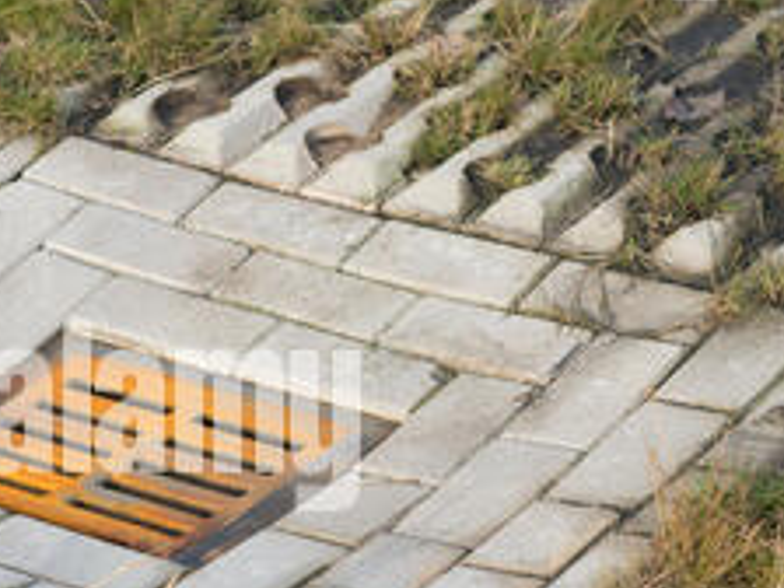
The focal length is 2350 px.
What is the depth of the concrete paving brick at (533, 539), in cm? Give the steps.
Opposite edges: (467, 561), (618, 516)
Physical size ≈ 29.6 cm
Apparent size = √((618 - 467)² + (561 - 516)²) = 158 px
Distance = focal length · physical size / apparent size = 2350 · 29.6 / 158 = 440.3 cm
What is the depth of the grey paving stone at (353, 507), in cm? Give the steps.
Opposite edges: (279, 526), (427, 490)
Physical size ≈ 30.1 cm
Apparent size = √((427 - 279)² + (526 - 490)²) = 152 px
Distance = focal length · physical size / apparent size = 2350 · 30.1 / 152 = 465.4 cm
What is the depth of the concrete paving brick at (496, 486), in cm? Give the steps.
Opposite edges: (394, 530), (575, 452)
Physical size ≈ 38.6 cm
Apparent size = √((575 - 394)² + (530 - 452)²) = 197 px
Distance = focal length · physical size / apparent size = 2350 · 38.6 / 197 = 460.5 cm
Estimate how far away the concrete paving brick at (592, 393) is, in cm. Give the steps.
Opposite edges: (504, 434), (682, 347)
Physical size ≈ 40.6 cm
Apparent size = √((682 - 504)² + (434 - 347)²) = 198 px
Distance = focal length · physical size / apparent size = 2350 · 40.6 / 198 = 481.9 cm
